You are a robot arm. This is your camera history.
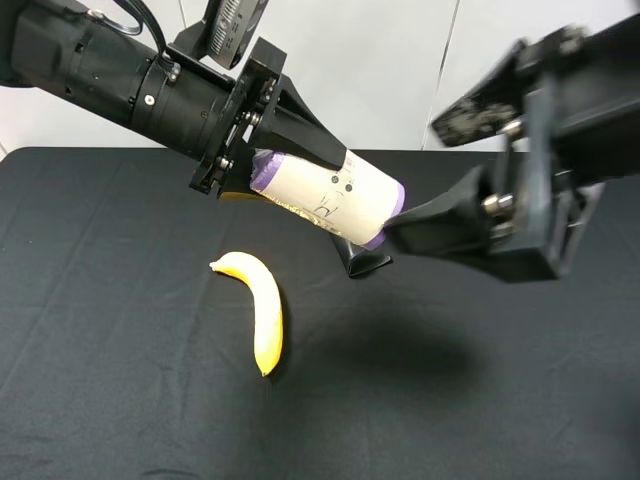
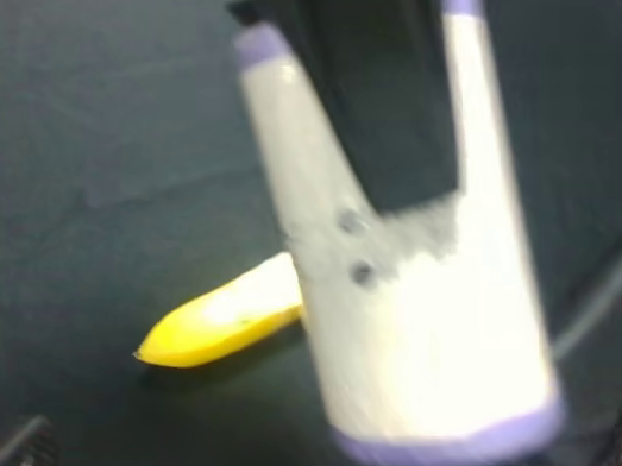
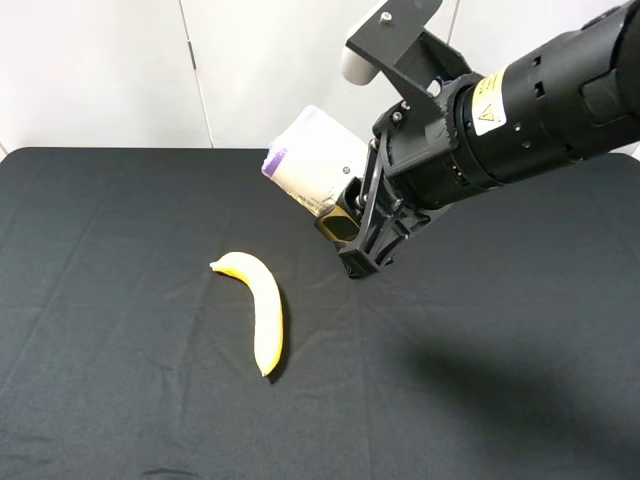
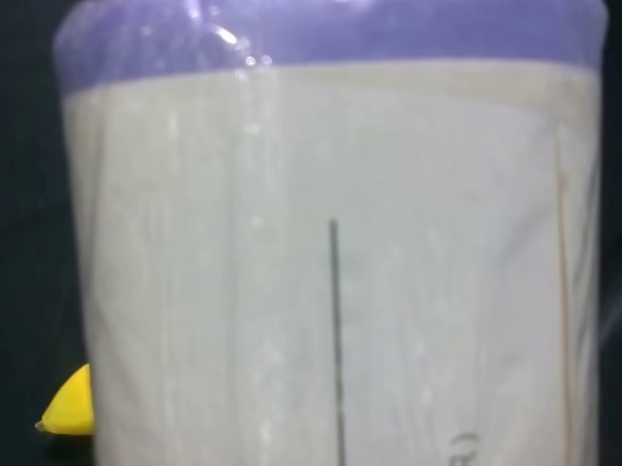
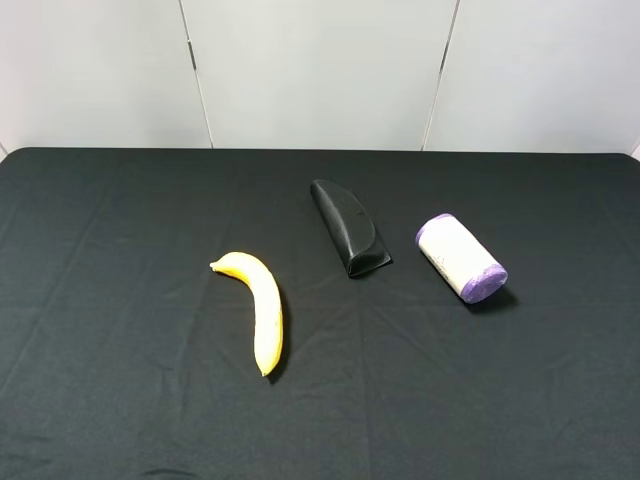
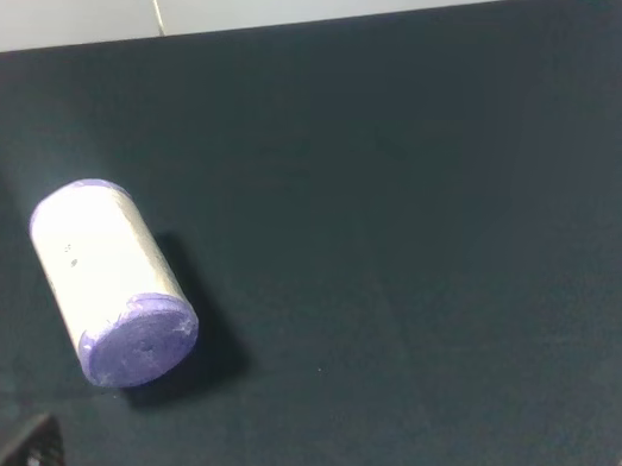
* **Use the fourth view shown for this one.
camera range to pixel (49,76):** 39 centimetres
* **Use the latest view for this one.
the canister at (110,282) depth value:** 39 centimetres
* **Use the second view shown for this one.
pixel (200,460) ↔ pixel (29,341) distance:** 12 centimetres
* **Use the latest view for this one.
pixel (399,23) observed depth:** 64 centimetres
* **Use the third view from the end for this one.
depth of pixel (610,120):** 42 centimetres
